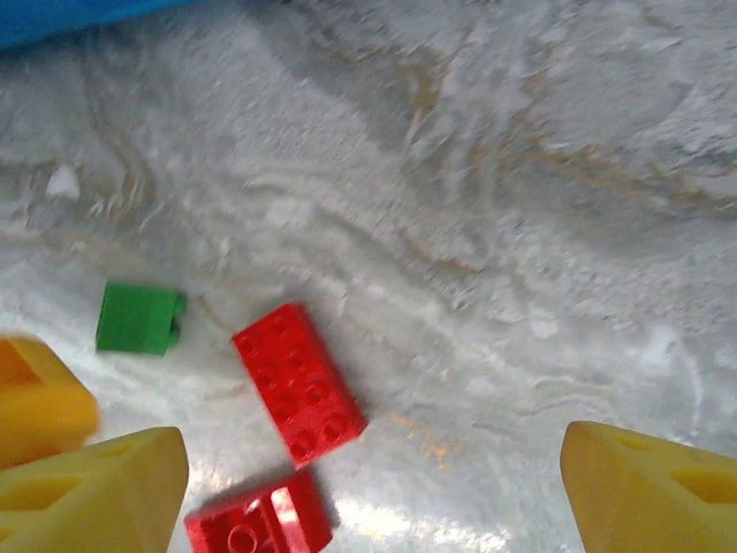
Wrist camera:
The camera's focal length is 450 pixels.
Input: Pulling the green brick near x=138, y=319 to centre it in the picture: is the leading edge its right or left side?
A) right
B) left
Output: A) right
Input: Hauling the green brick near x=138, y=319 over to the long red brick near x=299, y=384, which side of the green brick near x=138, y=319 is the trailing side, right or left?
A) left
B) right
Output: A) left
